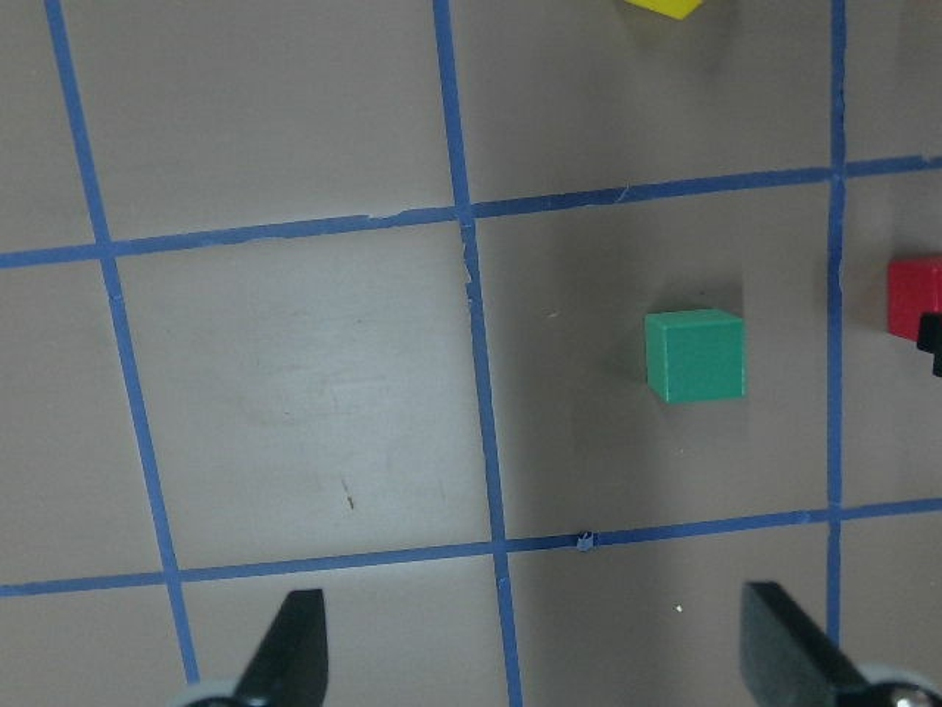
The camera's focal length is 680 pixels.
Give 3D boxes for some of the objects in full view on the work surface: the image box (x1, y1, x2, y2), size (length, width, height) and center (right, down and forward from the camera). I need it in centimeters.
- green cube: [645, 309, 746, 404], [5.3, 5.2, 5.2], [13.9, -0.2, 43.7] cm

